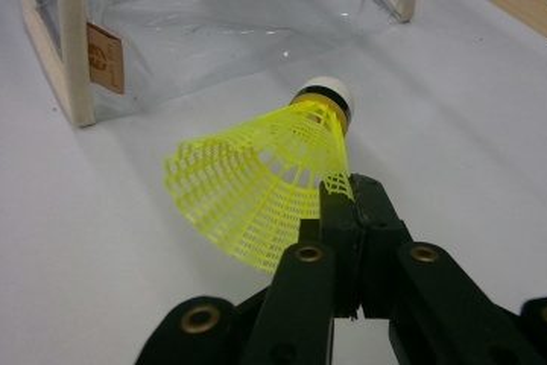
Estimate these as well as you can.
Question: How far does the camera sit from the yellow shuttlecock (cm)? Digits only.
Answer: 10.9

Question: Estimate the distance that separates the yellow shuttlecock at pixel (248, 172) and the small tag at pixel (104, 43). (Unit: cm) Digits only.
Answer: 11.3

Question: length the small tag please
(Unit: cm) Digits only.
Answer: 2.9

Question: Quick one: depth of the small tag (cm)? Digits only.
Answer: 15.8

